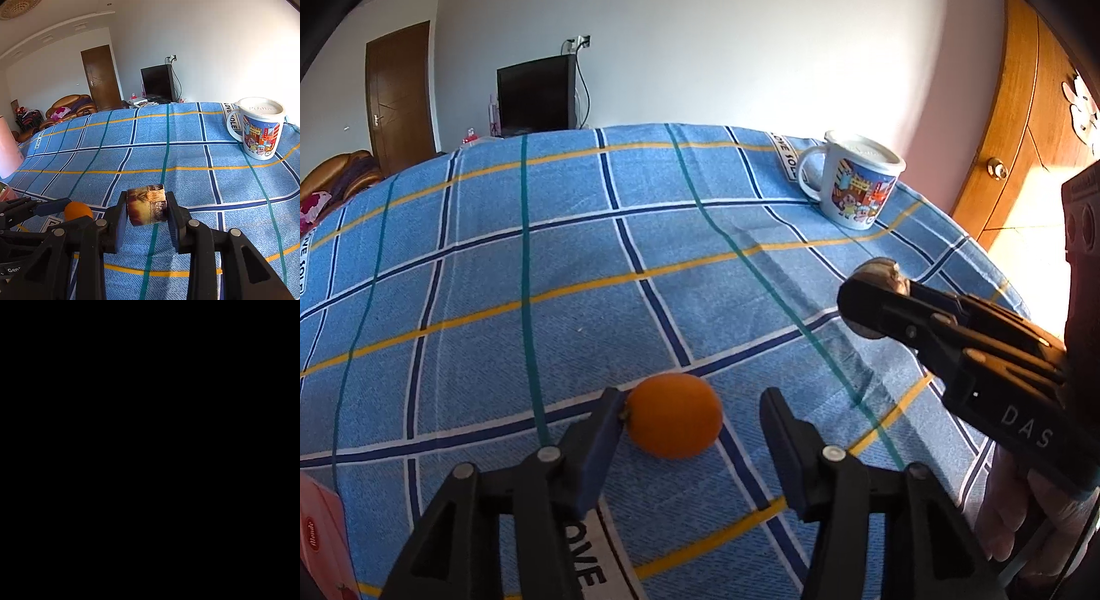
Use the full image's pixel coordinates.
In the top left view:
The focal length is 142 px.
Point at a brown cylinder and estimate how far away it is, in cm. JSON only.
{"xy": [146, 203], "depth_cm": 10.2}
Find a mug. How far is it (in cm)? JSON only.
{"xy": [259, 129], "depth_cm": 16.9}
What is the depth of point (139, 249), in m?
0.130
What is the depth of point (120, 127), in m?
0.342
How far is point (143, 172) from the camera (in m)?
0.236
